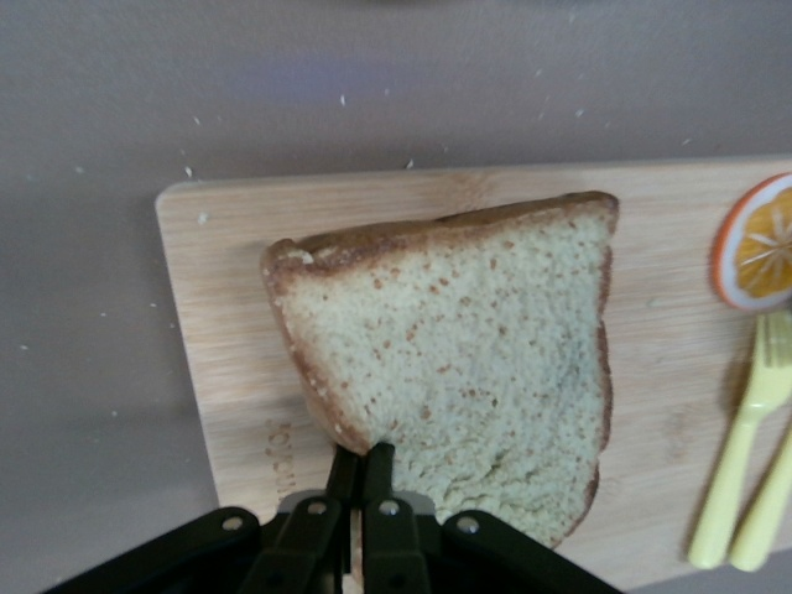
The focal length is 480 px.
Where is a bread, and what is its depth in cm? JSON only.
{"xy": [443, 337], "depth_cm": 15.1}
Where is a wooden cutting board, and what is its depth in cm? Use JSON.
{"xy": [681, 347], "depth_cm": 20.9}
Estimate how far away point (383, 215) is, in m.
0.159
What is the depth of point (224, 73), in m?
0.144
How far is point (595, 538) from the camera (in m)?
0.248
